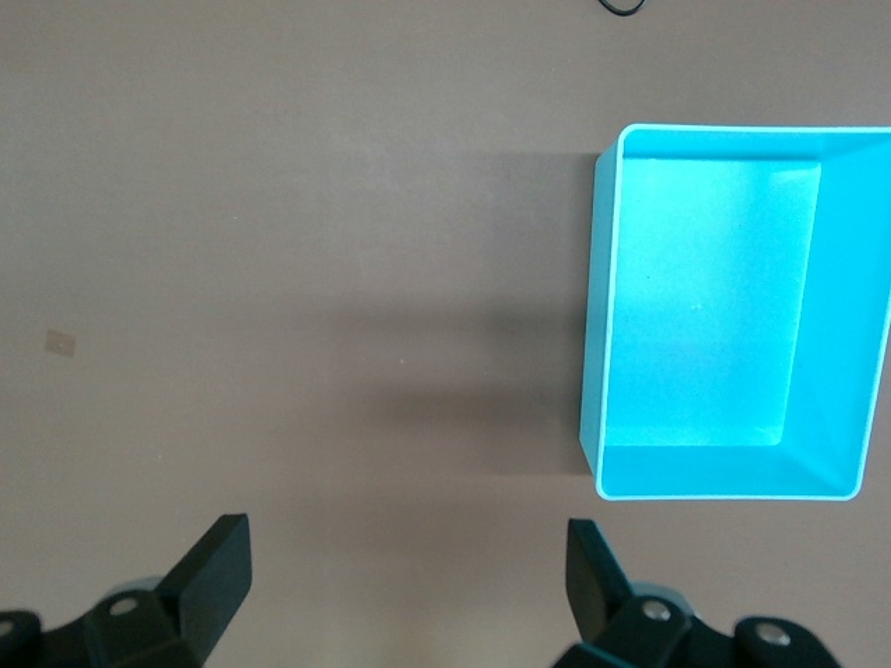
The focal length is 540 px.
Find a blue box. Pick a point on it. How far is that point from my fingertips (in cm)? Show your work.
Where the fingertips would meet: at (413, 532), depth ≈ 16.4 cm
Blue box: at (741, 284), depth ≈ 54.3 cm
Forward = object depth - fingertip depth = 54.3 - 16.4 = 37.9 cm
Right of the fingertips ≈ 30.7 cm
Down from the fingertips ≈ -11.2 cm
Total distance = √(forward² + right² + down²) = √(37.9² + 30.7² + (-11.2)²) = 50.0 cm
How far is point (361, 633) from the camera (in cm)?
61.6
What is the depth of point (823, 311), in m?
0.519
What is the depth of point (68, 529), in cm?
59.0
